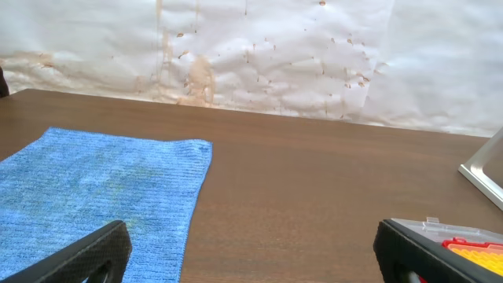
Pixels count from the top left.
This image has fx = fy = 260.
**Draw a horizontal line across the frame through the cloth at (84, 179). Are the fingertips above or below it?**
In the frame, the fingertips are below the cloth at (84, 179).

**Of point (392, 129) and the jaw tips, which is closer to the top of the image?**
Point (392, 129) is closer to the top edge than the jaw tips.

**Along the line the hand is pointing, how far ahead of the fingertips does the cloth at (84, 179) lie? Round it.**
20 cm along the approach axis.

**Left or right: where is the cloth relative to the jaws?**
Should be left.

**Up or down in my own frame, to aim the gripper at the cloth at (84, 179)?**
Go down.

